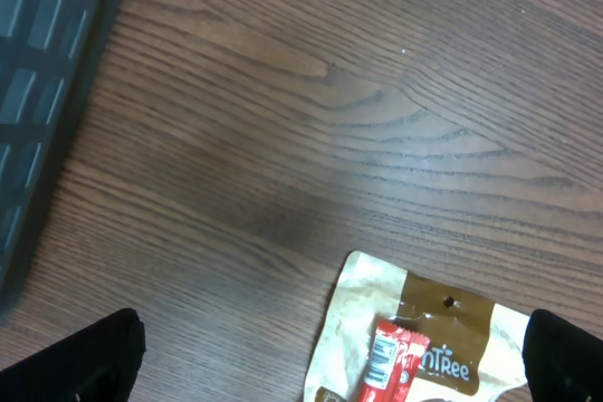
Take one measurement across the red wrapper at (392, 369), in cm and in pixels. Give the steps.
Actual size ~ 2.9 cm
Endpoints: (370, 360), (412, 377)
Size in the image = sqrt((412 - 370)**2 + (377 - 360)**2) = 45 px
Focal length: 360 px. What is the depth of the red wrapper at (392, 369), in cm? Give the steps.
Depth = focal length * actual size / size in the image = 360 * 2.9 / 45 = 23.2 cm
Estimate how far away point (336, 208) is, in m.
0.247
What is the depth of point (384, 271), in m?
0.251
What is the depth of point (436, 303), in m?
0.250
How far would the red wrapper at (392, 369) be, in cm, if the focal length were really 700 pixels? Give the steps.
Depth = focal length * actual size / size in the image = 700 * 2.9 / 45 = 45.1 cm
